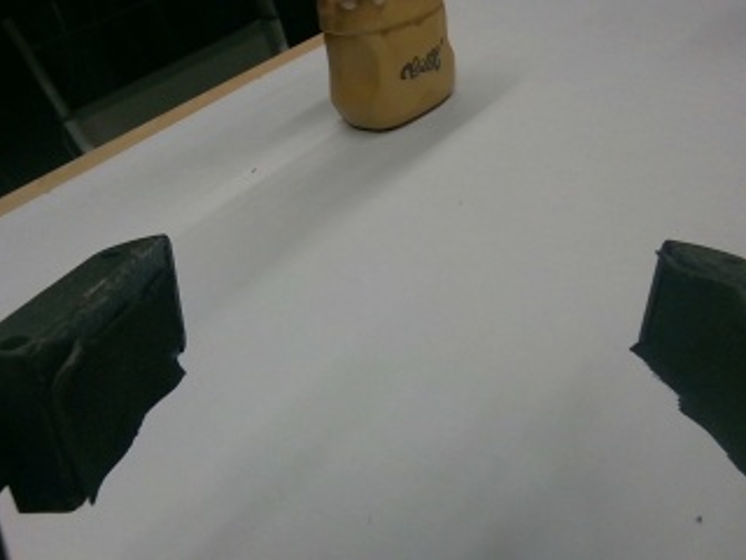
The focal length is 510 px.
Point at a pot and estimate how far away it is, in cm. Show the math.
Pixel: (388, 64)
Opposite edges: (328, 69), (453, 50)
Span in pixels = sqrt((453 - 328)^2 + (69 - 50)^2) = 126 px
Actual span ≈ 8.0 cm
Depth = focal length * actual span / span in pixels = 510 * 8.0 / 126 = 32.4 cm
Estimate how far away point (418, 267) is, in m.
0.222
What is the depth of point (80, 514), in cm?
16.7
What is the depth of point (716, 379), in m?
0.076
